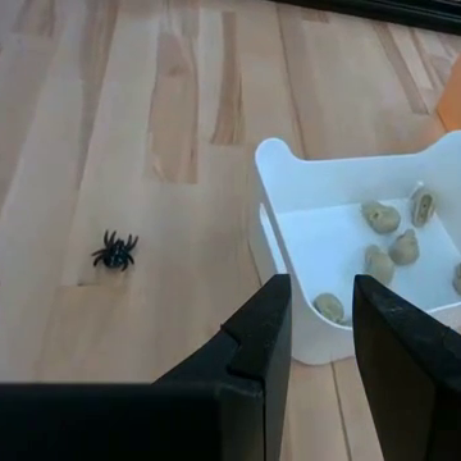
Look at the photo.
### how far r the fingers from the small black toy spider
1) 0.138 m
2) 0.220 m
2

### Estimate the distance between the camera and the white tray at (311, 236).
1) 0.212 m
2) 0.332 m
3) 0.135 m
2

